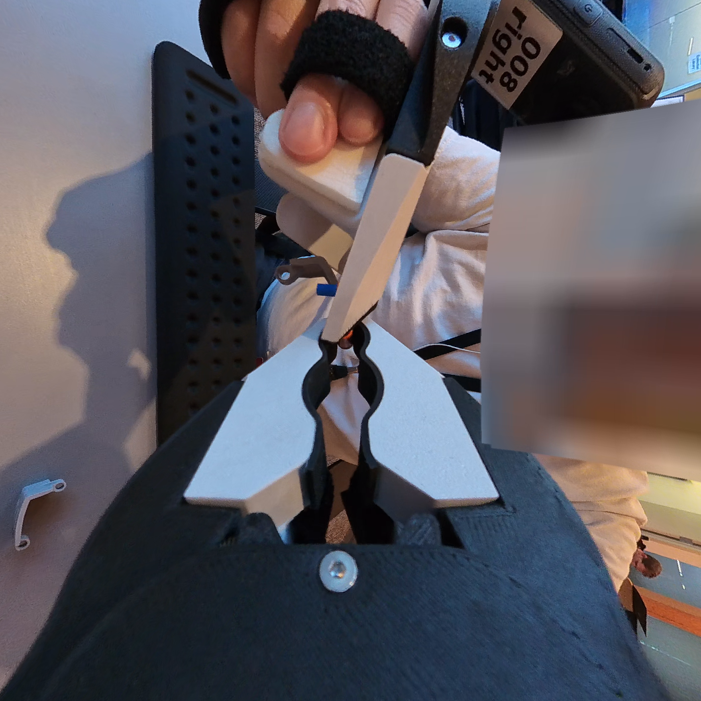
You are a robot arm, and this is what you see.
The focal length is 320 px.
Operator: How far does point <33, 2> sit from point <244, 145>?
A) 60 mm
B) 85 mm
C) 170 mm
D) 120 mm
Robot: C
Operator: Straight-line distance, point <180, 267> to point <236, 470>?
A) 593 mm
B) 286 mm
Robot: B
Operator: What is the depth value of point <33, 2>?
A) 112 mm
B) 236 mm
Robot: B
